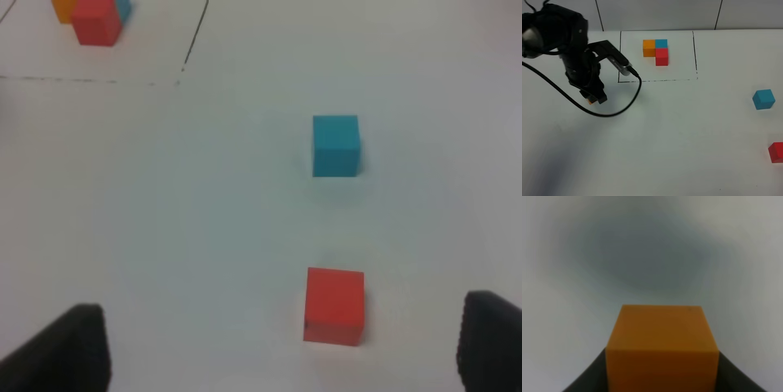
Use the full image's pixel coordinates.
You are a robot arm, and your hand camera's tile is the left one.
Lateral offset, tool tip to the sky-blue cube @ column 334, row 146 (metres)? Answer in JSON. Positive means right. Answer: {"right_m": 0.068}
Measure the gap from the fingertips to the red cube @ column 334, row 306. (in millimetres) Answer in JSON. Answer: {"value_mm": 221}
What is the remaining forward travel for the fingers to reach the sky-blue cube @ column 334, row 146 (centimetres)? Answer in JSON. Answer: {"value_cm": 30.7}
